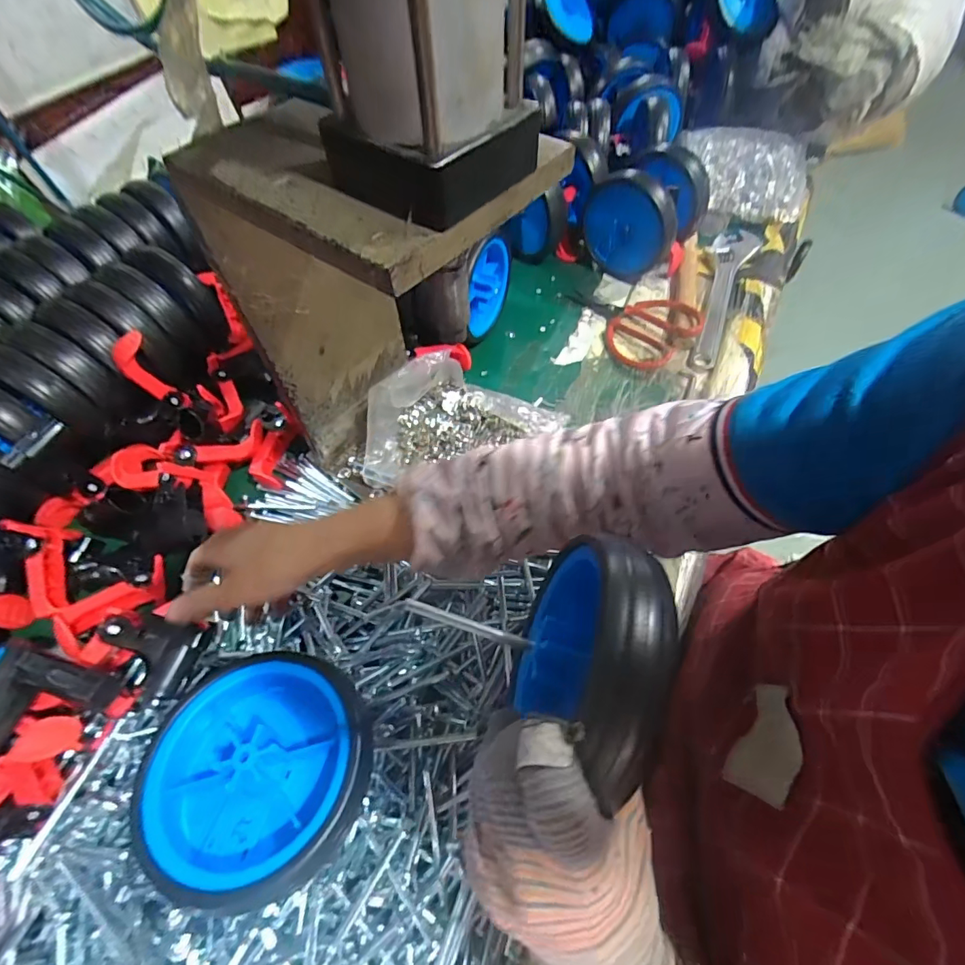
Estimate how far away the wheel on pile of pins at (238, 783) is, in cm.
29.3
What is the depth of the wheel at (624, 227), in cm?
65.6
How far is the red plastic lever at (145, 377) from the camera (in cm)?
51.6
